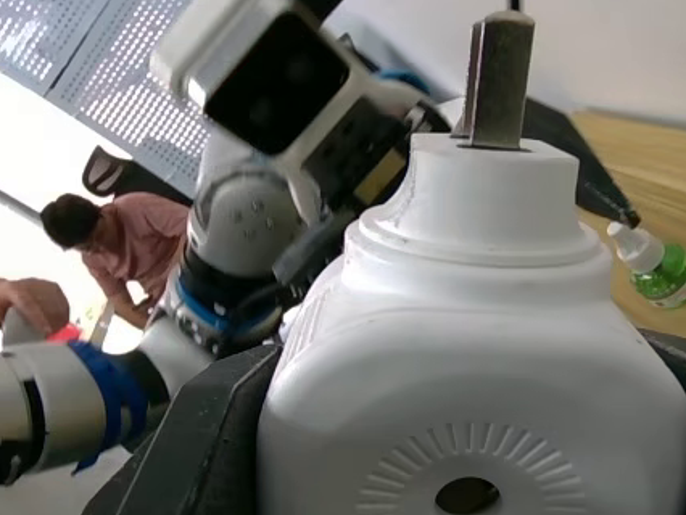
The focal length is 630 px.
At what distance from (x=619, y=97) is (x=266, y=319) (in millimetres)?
418

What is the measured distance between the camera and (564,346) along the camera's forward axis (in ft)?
0.23

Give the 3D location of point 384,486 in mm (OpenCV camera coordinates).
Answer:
(5, 28, 76)

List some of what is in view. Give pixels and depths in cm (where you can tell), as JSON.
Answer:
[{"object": "person", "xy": [113, 238]}, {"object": "heater", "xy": [477, 504], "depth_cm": 7.9}]

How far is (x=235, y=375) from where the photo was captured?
0.276 feet

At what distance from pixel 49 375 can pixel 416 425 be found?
30.4 cm

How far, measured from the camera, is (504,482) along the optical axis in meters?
0.07

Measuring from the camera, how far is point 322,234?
214mm

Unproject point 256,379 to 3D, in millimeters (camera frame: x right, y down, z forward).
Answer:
(-11, 16, 85)

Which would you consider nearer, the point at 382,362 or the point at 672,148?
the point at 382,362

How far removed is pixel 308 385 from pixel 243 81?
13.4 cm

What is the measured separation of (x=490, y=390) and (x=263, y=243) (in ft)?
0.83

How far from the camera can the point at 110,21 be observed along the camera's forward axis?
4.130 feet

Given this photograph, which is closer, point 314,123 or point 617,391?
point 617,391

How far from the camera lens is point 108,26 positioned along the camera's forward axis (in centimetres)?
126.1

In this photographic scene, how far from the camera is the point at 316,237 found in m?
0.22

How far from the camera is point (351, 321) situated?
75 millimetres

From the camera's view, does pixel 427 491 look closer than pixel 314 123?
Yes
